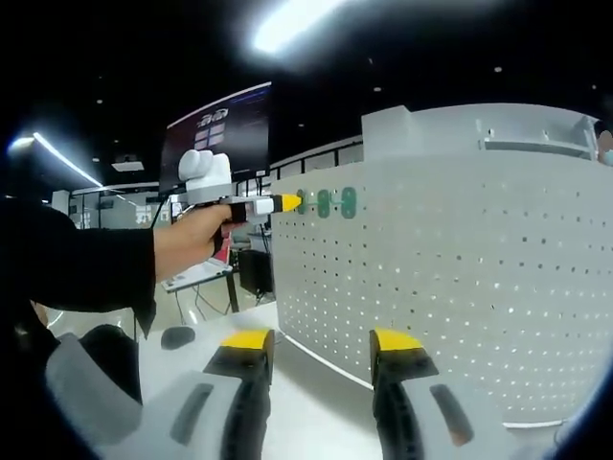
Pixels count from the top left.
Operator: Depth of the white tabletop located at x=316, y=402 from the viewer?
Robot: 250 mm
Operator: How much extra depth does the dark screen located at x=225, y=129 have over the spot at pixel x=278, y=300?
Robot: 132 mm
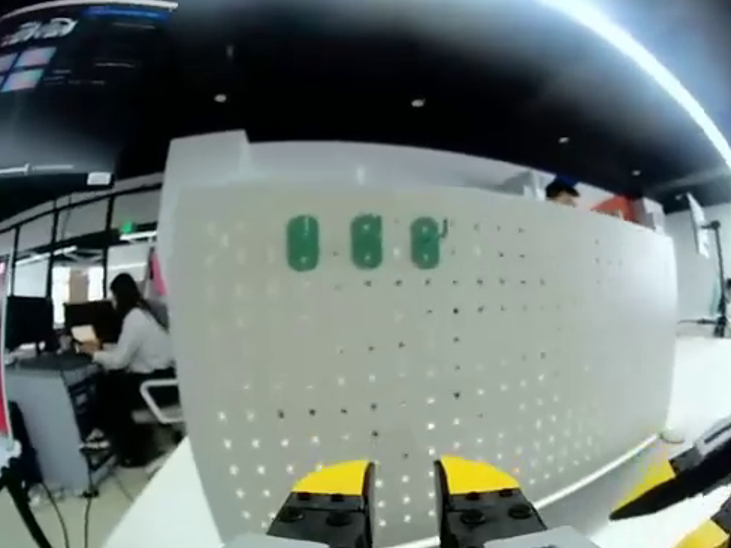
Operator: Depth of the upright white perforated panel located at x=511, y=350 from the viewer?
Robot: 277 mm
